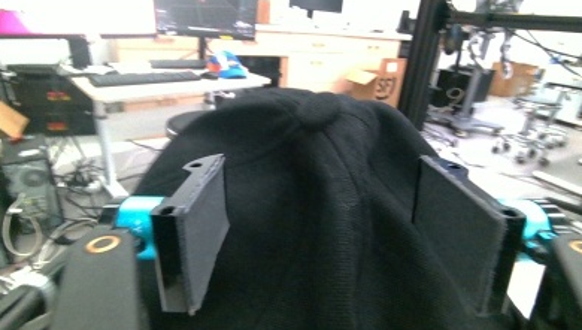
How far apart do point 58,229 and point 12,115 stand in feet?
3.857

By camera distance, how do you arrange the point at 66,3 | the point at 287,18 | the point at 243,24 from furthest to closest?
the point at 287,18 → the point at 243,24 → the point at 66,3

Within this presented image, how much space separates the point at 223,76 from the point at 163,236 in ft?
5.148

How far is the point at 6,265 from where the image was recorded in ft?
3.929

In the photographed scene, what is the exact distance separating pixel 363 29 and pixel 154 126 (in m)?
2.360

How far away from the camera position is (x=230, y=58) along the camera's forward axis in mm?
1586

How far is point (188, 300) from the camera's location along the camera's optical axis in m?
0.074

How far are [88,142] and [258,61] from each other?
1424 millimetres

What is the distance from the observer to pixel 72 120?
2323 millimetres

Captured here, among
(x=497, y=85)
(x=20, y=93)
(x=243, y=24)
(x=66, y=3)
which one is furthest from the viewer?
(x=497, y=85)

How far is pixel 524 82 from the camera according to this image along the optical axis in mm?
3685

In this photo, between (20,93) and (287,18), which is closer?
(20,93)

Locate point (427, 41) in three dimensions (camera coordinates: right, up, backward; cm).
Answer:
(50.0, 45.3, -118.1)

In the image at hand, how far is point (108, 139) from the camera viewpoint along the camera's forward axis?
1.563 metres

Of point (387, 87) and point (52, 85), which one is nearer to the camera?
point (52, 85)

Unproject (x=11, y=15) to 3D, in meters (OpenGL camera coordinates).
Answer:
(-1.015, 0.541, -1.163)

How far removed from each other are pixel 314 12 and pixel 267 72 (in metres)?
0.888

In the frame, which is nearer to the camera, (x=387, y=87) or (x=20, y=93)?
(x=20, y=93)

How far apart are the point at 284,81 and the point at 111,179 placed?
1.691 m

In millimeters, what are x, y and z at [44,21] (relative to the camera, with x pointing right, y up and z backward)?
(-944, 547, -1223)

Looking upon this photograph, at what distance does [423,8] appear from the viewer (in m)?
1.154

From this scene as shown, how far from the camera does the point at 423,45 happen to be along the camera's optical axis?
119.3 centimetres

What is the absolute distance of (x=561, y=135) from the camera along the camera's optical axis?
3.020 metres
